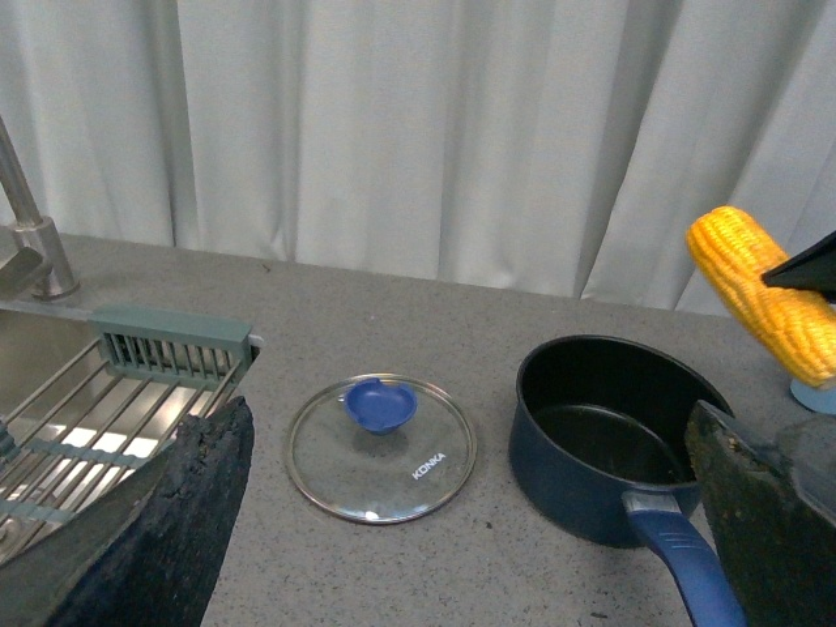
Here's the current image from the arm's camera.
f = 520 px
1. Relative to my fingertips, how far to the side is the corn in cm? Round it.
right: 19cm
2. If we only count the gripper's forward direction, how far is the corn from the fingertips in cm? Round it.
approximately 23cm
